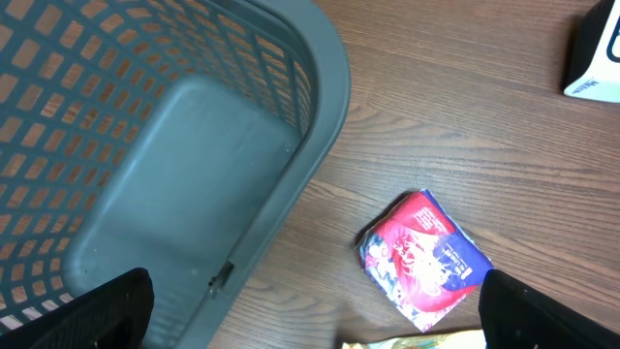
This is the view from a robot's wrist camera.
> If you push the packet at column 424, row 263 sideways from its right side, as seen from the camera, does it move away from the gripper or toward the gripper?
toward the gripper
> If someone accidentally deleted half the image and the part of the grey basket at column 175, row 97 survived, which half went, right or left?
right
